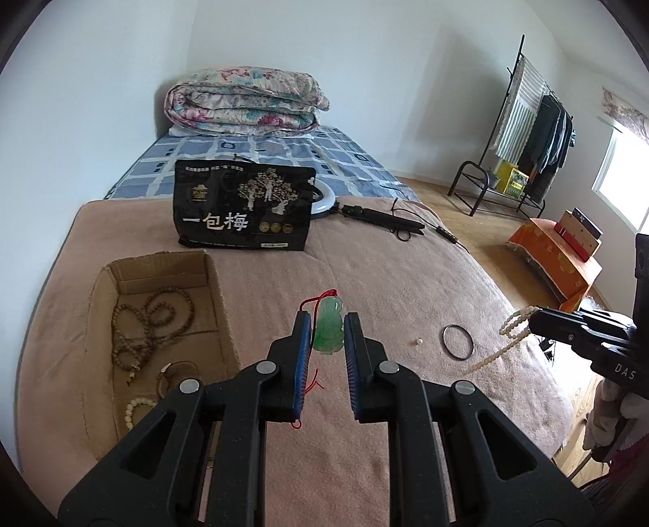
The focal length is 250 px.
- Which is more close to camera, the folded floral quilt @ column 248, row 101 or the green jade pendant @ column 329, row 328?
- Closer: the green jade pendant
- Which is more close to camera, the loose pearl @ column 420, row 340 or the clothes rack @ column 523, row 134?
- Closer: the loose pearl
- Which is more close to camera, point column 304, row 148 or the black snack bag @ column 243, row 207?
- Closer: the black snack bag @ column 243, row 207
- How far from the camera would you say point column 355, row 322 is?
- Close to 10.9 centimeters.
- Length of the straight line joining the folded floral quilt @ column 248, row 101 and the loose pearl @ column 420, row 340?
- That's roughly 107.9 centimeters.
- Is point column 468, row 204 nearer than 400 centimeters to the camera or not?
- yes
